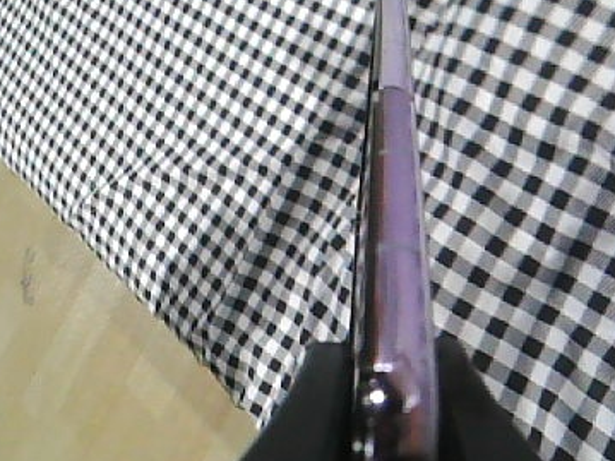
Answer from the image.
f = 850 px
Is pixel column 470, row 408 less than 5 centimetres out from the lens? no
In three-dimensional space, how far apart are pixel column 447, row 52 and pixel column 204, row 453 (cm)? 106.4 centimetres
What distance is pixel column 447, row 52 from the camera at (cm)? 50.2 centimetres
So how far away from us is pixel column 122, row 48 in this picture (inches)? 34.1 inches
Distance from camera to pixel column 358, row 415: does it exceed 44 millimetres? yes
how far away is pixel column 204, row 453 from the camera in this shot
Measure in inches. 56.0 inches
